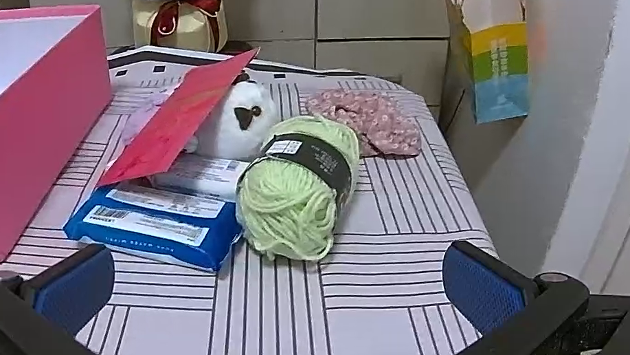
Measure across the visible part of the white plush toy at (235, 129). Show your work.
Physical size ≈ 7.2 cm
Edges: (218, 157), (264, 86)
Size in the image = sqrt((264 - 218)^2 + (157 - 86)^2) = 85 px
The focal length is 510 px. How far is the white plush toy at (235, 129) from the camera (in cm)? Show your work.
Distance from the camera = focal length * physical size / size in the image = 510 * 7.2 / 85 = 43.2 cm
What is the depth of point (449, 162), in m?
0.48
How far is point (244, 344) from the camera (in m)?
0.29
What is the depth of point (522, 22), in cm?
74.7
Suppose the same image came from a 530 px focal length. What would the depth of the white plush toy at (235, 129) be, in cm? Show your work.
Distance from the camera = focal length * physical size / size in the image = 530 * 7.2 / 85 = 44.9 cm
